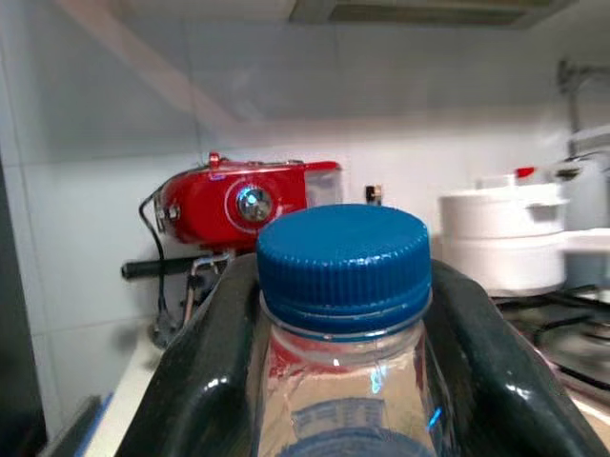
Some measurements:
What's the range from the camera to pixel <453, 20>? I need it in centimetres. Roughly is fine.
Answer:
81 cm
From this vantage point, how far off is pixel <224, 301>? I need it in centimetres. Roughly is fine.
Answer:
7 cm
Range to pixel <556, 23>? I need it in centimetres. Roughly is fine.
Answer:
90 cm
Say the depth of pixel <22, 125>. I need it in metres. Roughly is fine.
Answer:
0.60 m
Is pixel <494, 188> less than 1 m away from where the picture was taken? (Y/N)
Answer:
Y
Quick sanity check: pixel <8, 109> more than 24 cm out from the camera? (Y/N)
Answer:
Y
